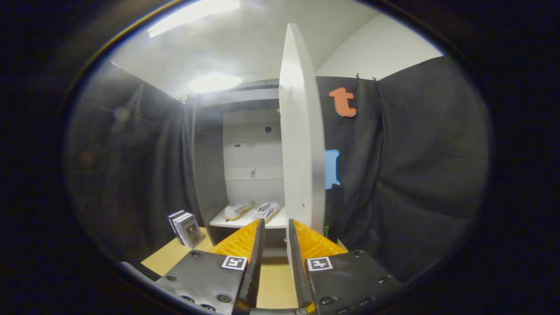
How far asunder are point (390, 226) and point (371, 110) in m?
0.972

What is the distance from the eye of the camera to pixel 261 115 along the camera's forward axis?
0.799 m

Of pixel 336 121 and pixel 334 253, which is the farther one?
pixel 336 121

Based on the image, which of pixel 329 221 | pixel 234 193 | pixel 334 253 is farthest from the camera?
pixel 329 221

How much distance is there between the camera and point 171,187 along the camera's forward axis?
82.8 centimetres

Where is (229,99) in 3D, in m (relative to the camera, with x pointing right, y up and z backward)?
(-0.220, 0.295, -0.501)

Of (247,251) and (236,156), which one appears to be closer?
(247,251)

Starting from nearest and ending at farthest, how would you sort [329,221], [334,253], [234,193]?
[334,253]
[234,193]
[329,221]

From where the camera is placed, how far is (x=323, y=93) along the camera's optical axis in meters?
0.853

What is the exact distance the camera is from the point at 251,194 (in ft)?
2.565

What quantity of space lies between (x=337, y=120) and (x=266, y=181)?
639 mm

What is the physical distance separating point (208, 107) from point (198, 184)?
1.225 ft

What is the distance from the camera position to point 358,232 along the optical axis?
95.9 centimetres

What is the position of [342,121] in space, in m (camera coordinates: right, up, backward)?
(0.390, 0.320, -0.865)

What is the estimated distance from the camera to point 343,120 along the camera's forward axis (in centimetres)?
86.4

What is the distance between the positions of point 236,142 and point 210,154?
20.7 centimetres

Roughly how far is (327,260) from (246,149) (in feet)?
2.538

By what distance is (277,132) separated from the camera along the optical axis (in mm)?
798

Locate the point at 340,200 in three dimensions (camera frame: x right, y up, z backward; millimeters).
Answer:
(401, -304, -929)

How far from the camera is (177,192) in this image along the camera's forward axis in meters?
0.896

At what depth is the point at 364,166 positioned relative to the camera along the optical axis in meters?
0.871

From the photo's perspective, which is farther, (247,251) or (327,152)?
(327,152)

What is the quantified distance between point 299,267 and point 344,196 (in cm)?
98.2
